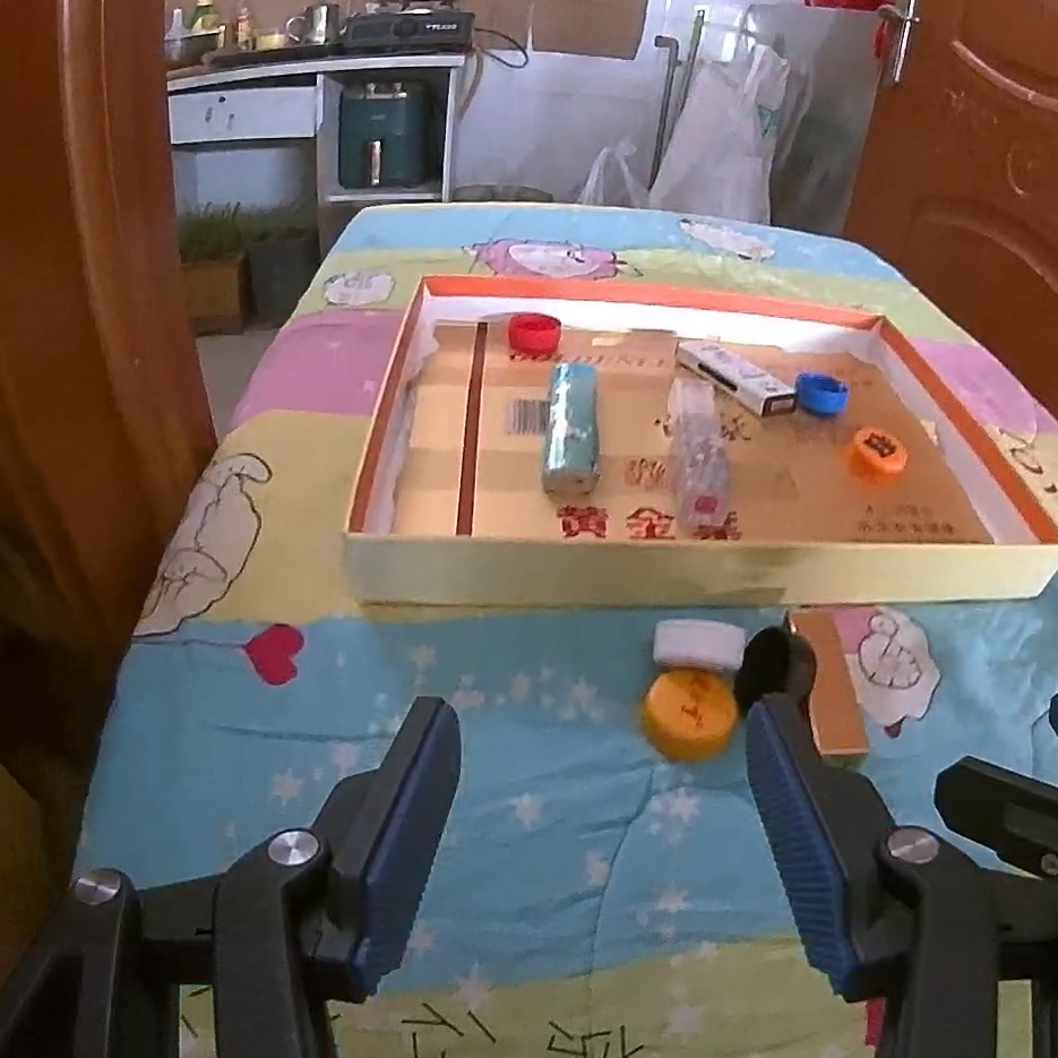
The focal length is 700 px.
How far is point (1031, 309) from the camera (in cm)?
72.7
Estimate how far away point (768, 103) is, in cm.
130.9
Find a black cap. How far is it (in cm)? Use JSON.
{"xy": [774, 659], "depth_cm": 22.3}
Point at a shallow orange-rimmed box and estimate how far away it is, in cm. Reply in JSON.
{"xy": [706, 574], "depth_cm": 24.5}
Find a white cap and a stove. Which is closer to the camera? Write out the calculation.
White cap: pixel (700, 644), depth ≈ 21.6 cm
Stove: pixel (412, 31), depth ≈ 123.8 cm
Comparison: 21.6 < 123.8
Answer: white cap
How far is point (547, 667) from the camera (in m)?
0.228
